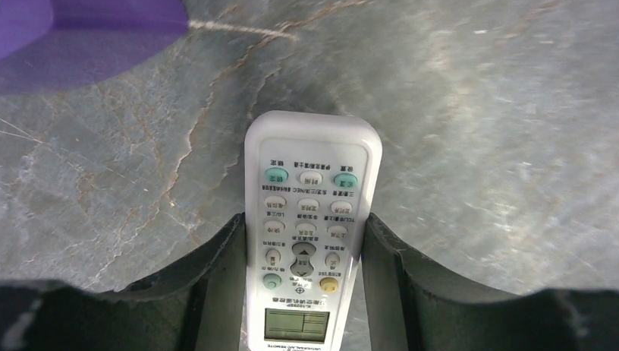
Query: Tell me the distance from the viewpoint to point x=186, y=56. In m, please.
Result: Point x=186, y=56 lies at roughly 0.137 meters from the camera.
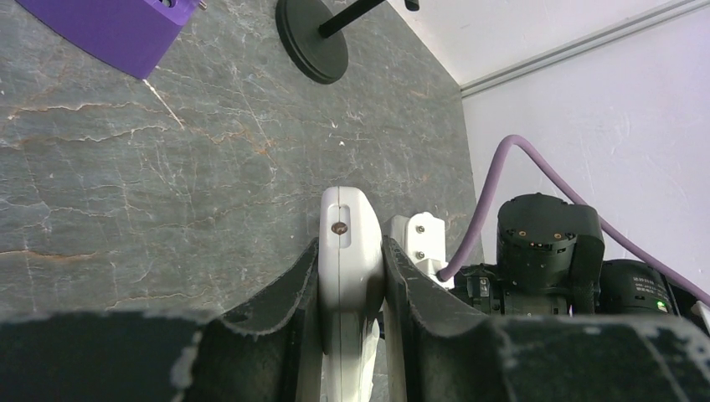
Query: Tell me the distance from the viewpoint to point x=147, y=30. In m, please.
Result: Point x=147, y=30 lies at roughly 0.231 meters from the camera.
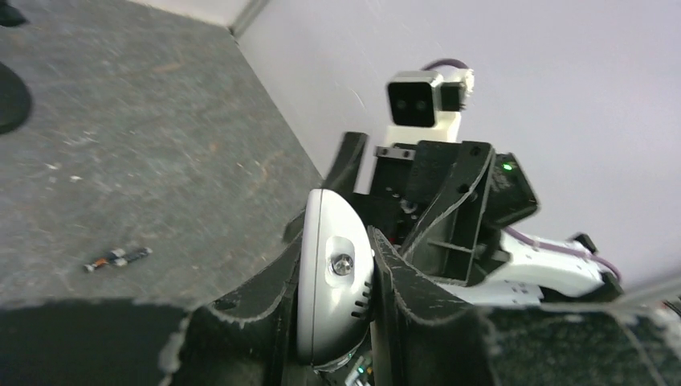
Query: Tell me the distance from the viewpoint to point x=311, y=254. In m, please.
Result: Point x=311, y=254 lies at roughly 0.091 meters from the camera.
